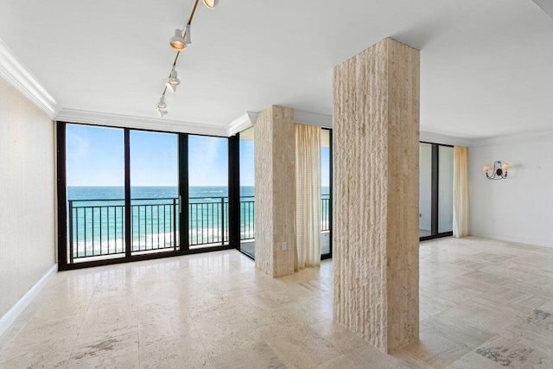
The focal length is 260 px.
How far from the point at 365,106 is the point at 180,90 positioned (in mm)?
2224

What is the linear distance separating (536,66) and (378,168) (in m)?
2.02

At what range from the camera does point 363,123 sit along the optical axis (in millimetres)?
2248

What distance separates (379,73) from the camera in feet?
6.90

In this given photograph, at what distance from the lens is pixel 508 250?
5.41 m

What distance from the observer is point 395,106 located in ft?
6.82

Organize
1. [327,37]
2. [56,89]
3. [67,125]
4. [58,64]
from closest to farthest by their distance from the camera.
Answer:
[327,37]
[58,64]
[56,89]
[67,125]

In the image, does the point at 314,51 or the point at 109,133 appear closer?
the point at 314,51

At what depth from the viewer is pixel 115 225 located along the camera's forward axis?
190 inches

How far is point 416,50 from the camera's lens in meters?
2.21

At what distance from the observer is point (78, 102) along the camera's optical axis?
12.1 ft

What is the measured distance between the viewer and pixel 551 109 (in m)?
3.98

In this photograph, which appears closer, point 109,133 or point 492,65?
point 492,65

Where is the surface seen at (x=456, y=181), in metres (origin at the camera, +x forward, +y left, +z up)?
(6.81, -4.64, 0.09)

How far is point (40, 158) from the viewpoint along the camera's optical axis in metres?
3.46

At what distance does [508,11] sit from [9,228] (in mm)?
4471

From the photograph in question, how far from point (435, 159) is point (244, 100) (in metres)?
5.31

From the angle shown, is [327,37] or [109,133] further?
[109,133]

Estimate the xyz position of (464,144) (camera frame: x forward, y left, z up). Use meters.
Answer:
(6.82, -4.85, 1.03)

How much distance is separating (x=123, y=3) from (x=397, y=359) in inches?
123

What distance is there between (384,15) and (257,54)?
1044mm

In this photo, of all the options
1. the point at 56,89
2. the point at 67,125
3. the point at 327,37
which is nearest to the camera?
the point at 327,37

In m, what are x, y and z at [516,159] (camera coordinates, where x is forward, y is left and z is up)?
(6.18, -5.60, 0.58)
